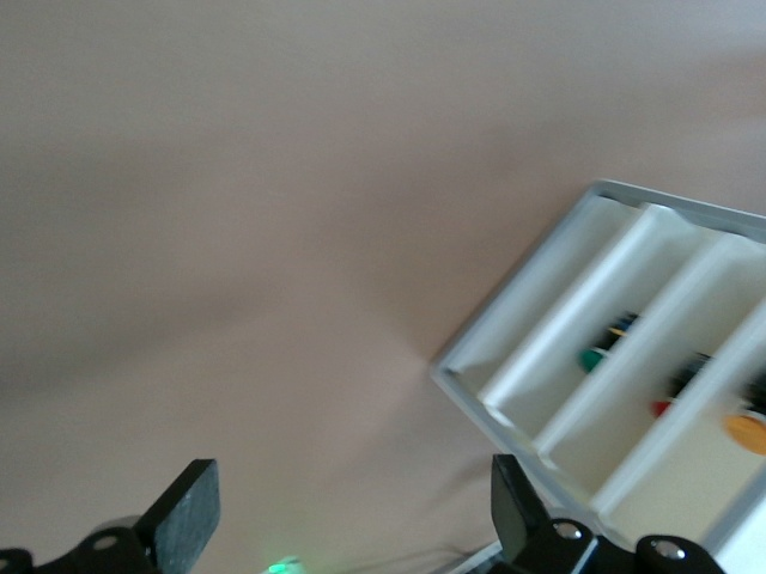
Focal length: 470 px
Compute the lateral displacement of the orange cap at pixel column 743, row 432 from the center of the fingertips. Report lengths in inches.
11 to the right

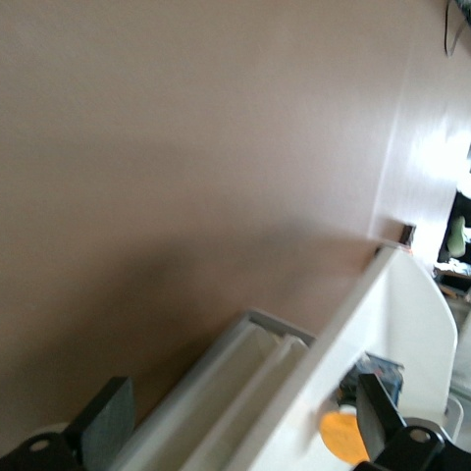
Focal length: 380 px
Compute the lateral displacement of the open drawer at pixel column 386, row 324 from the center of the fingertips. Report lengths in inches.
5 to the right

